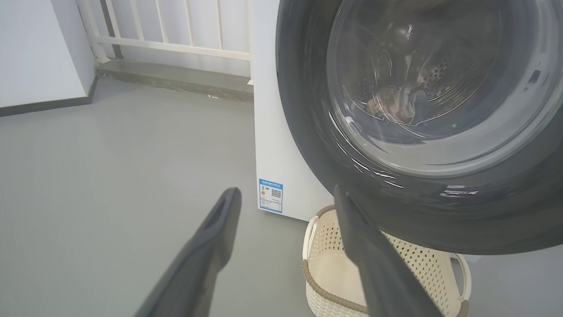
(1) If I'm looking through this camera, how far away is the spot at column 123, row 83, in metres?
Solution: 1.66 meters
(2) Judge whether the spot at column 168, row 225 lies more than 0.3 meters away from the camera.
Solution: yep
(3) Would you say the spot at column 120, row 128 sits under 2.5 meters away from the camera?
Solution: yep
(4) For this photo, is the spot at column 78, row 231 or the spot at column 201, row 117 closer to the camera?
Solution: the spot at column 78, row 231
